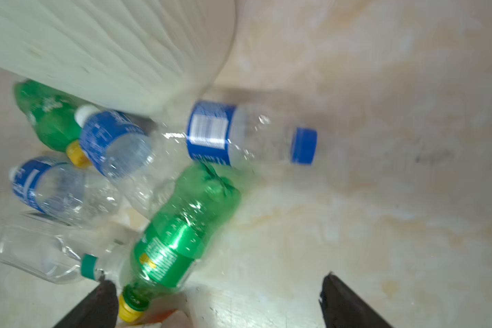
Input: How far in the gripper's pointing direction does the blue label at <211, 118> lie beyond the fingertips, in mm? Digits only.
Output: 136
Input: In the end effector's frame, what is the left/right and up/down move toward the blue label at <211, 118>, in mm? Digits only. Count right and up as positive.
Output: [-4, 24]
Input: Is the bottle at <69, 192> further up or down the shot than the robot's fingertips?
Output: Up
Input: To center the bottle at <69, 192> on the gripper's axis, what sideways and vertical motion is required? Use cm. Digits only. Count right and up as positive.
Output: [-16.2, -6.0]
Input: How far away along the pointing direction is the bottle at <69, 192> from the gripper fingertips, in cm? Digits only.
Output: 15.1
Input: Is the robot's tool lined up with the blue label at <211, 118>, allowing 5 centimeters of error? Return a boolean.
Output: True
